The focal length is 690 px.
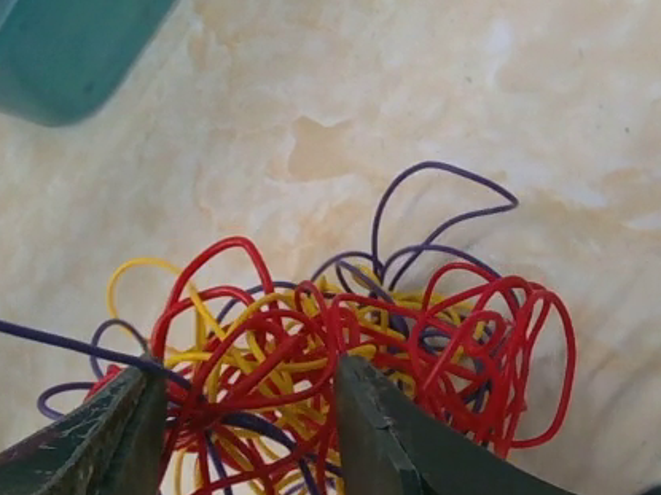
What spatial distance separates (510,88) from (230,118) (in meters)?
0.134

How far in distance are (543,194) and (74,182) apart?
26.6 cm

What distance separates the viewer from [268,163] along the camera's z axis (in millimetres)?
296

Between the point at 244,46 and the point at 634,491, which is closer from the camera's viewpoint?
the point at 634,491

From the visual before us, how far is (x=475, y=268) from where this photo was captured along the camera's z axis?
8.81 inches

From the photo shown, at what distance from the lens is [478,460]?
8.9 centimetres

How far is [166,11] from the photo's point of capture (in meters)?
0.377

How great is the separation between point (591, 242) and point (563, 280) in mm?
14

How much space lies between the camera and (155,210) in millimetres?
331

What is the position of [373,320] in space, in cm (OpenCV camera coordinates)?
(1.2, 2.2, 20.8)

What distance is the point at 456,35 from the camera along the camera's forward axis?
0.861 ft

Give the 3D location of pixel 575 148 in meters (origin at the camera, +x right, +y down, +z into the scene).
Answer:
(0.075, -0.030, 0.221)

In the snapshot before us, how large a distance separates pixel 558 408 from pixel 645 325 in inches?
1.27

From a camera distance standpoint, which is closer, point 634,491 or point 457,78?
point 634,491

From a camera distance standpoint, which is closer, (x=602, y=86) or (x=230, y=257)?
(x=602, y=86)

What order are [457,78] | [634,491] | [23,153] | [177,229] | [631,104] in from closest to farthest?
[634,491], [631,104], [457,78], [177,229], [23,153]

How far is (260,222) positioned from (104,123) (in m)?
0.151

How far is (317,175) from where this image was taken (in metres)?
0.278

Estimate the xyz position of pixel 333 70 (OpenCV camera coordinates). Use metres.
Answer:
(0.001, -0.074, 0.293)

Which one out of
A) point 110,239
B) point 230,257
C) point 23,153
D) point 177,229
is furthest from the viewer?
point 23,153

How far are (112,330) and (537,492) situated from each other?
273mm

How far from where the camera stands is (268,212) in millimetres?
287

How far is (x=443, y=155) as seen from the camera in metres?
0.248
